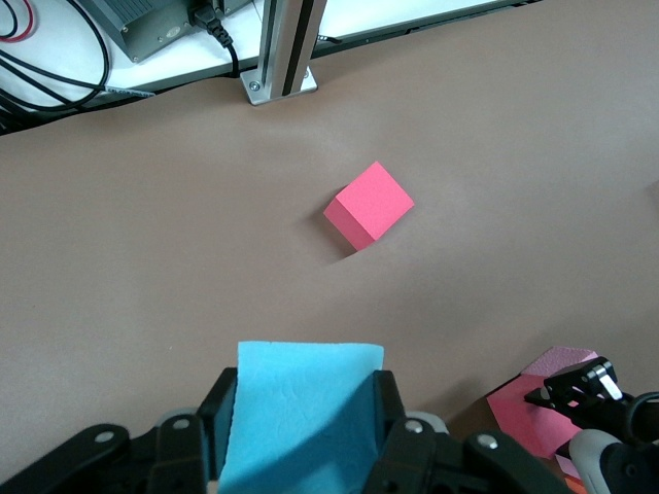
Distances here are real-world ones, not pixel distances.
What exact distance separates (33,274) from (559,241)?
59.6 cm

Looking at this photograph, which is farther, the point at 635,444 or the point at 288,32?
the point at 288,32

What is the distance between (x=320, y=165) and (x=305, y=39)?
134 mm

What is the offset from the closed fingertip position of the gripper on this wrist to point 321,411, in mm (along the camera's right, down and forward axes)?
(6, -5, -22)

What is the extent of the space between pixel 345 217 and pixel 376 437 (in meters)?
0.29

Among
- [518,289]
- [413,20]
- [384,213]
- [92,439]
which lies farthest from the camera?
[413,20]

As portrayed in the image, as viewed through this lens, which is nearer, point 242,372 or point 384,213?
point 242,372

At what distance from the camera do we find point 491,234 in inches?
19.49

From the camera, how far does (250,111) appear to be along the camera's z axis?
0.44 m

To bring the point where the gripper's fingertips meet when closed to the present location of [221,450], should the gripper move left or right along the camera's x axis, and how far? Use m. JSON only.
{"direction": "left", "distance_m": 0.025}

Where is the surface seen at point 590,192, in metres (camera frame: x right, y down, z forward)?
(0.353, -0.080, 0.542)

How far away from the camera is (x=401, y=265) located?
1.508 ft

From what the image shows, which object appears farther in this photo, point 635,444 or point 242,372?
point 635,444

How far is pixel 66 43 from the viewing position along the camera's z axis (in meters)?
0.42

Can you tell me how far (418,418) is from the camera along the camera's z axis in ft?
0.39

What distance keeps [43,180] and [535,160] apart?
574 mm

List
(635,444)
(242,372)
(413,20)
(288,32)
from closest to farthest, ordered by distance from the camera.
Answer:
(242,372) < (635,444) < (288,32) < (413,20)

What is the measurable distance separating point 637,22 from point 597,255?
39.0 cm

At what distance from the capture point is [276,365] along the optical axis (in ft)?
0.49

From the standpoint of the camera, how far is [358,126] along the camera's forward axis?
1.556 feet

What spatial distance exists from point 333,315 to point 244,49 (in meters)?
0.33

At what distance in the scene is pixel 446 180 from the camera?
0.49m

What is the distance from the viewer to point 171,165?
1.365 ft

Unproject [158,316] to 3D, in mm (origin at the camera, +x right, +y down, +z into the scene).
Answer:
(-171, 64, 390)

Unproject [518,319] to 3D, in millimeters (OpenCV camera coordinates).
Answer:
(226, 83, 484)

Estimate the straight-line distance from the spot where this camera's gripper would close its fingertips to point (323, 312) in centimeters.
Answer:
26.5

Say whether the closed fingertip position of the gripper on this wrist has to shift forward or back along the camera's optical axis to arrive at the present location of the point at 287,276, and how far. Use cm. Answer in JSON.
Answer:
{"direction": "forward", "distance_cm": 26.2}
